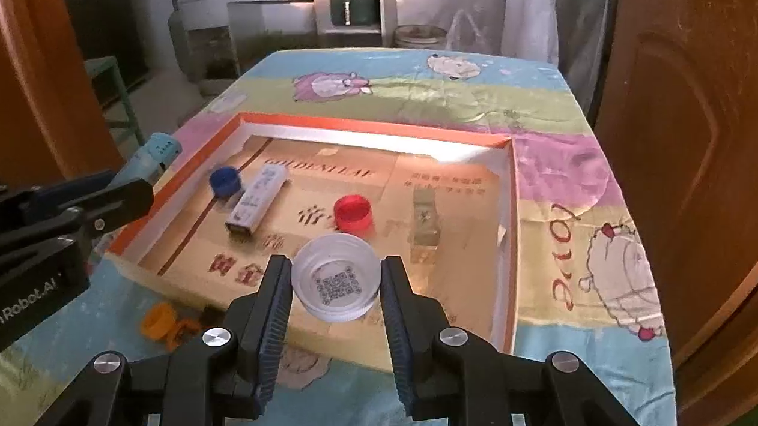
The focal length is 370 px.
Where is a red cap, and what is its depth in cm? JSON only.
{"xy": [353, 210], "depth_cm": 29.0}
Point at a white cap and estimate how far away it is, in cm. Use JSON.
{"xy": [337, 272], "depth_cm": 12.4}
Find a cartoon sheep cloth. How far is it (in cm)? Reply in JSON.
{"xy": [620, 275], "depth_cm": 22.1}
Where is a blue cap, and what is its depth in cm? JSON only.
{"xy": [223, 180], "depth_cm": 33.6}
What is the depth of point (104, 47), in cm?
221.8
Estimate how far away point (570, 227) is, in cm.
26.9
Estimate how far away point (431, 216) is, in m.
0.267
